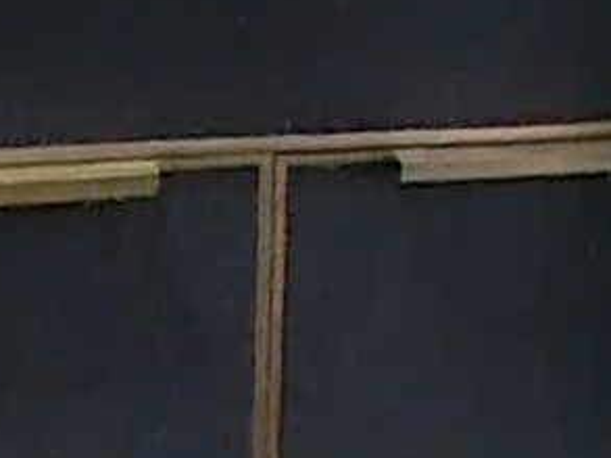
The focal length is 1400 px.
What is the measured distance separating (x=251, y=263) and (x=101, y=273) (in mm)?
75

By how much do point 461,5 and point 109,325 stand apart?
26.4 cm

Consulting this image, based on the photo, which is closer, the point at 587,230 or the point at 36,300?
the point at 36,300

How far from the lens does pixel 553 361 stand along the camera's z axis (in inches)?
30.57

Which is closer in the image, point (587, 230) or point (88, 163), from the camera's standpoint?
point (88, 163)

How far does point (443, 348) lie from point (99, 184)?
8.61 inches

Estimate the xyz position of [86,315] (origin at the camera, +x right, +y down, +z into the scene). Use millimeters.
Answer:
(-104, 41, 683)

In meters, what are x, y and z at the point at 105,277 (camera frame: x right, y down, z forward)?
(-0.094, 0.023, 0.673)

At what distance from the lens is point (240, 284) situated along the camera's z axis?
0.705 meters

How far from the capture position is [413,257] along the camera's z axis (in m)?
0.716

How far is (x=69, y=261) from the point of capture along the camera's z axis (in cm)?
65.7

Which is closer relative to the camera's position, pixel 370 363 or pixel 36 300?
pixel 36 300

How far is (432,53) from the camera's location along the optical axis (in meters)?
0.824

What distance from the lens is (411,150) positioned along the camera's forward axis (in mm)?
693

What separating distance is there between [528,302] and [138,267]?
214 millimetres

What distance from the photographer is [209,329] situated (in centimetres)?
71.4

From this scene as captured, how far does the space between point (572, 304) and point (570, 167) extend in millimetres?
89

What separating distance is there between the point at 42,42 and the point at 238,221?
0.421 ft

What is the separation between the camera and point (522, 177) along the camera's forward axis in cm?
70.6

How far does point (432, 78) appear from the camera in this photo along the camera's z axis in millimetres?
850

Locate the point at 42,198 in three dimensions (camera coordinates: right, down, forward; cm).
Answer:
(-11.6, -1.3, 63.9)
